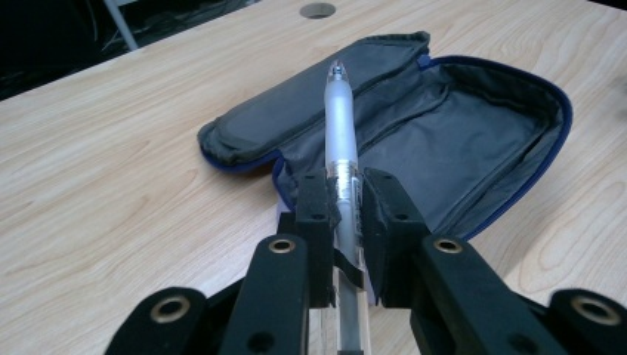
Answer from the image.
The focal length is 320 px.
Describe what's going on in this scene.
A black two-fingered gripper is holding a pale, partly clear pen upright in the picture, with its tip pointing away from the camera. Behind it, an open dark grey pouch with blue edging lies on a light wood-grain table. The area beyond the table's edge at the upper left is dark.
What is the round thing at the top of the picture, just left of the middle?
A round hole or cap in the tabletop
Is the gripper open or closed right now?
Closed around an object
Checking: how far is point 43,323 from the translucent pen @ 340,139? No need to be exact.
approx. 22 cm
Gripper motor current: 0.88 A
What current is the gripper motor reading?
The gripper motor current reads 0.88 A.
